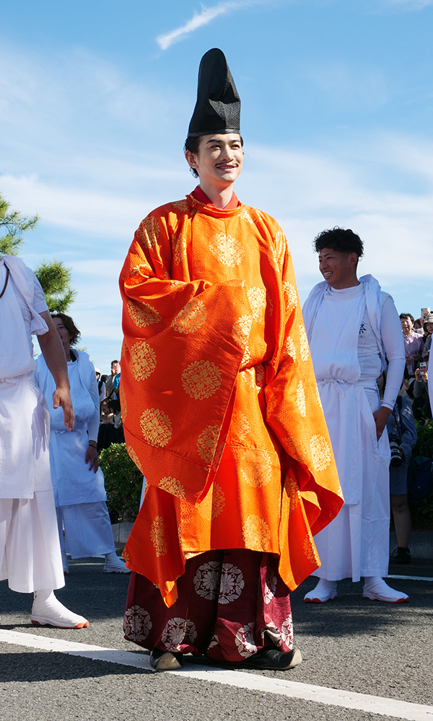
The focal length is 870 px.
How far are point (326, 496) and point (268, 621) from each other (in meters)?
0.57

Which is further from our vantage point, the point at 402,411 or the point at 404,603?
the point at 402,411

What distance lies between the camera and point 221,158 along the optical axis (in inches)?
142

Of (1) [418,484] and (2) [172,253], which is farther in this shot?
(1) [418,484]

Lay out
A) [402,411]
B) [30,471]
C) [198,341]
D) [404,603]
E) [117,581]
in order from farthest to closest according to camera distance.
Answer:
[402,411] > [117,581] > [404,603] > [30,471] > [198,341]

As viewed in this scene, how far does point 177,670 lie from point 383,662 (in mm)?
800

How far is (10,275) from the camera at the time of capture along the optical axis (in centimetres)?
435

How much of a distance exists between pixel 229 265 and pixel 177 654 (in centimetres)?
152

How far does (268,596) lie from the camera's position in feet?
10.9

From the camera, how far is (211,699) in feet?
9.20

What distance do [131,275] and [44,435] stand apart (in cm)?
124

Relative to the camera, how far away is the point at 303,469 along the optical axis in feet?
11.3

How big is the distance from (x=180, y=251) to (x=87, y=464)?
12.0 feet

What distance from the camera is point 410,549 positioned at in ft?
24.5

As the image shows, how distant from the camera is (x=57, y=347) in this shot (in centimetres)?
449

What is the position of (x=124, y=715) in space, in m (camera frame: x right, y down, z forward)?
(-0.28, 1.08, 2.64)

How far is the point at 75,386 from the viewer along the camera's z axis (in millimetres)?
6719

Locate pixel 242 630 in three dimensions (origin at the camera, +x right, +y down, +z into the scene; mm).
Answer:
(96, 1012, 3244)

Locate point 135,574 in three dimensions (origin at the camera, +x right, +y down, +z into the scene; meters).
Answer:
(-0.32, 0.84, 3.39)

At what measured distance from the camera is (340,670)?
10.5ft

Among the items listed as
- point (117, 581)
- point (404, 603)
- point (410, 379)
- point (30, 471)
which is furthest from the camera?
point (410, 379)

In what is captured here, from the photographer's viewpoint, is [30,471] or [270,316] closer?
[270,316]

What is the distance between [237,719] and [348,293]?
3.40 m
